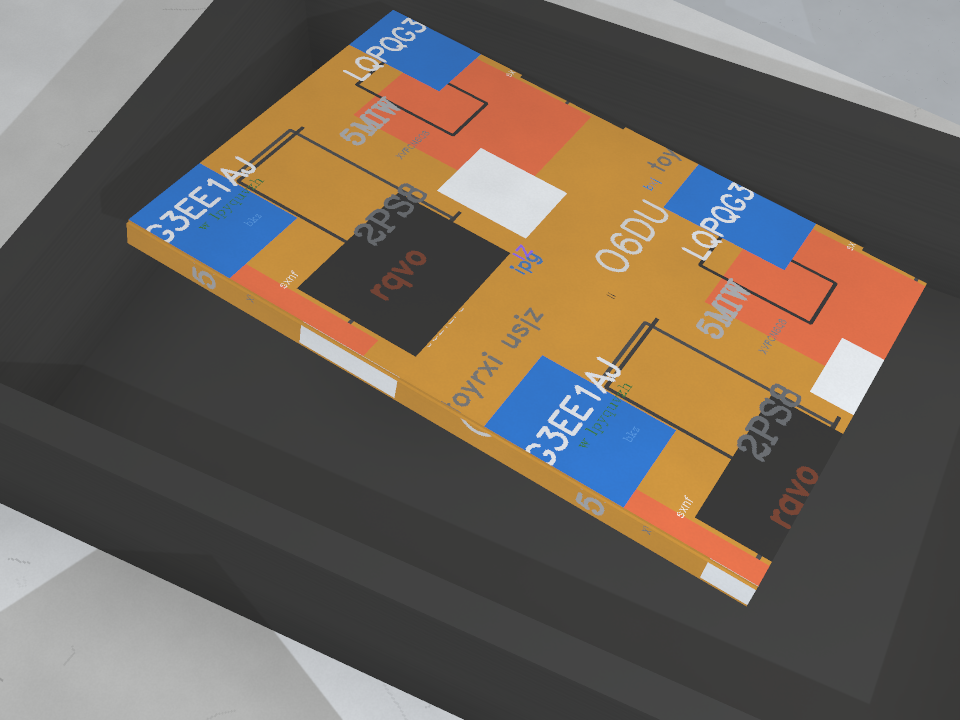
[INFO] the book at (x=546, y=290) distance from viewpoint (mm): 470
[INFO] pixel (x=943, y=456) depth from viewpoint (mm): 525
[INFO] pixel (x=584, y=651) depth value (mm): 403
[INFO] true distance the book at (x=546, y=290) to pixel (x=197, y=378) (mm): 154
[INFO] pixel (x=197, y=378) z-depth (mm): 540
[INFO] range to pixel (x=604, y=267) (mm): 482
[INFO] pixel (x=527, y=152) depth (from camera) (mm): 515
